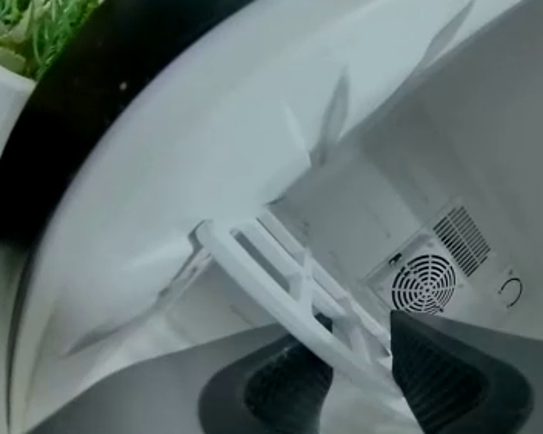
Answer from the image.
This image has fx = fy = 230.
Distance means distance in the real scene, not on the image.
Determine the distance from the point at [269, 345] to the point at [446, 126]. 236 millimetres.
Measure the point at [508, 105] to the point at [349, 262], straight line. 202 millimetres.
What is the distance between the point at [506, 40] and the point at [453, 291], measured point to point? 257 millimetres.
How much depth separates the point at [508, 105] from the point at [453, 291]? 114 millimetres.
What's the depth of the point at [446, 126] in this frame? 172 millimetres.
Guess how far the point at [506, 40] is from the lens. 65 millimetres.
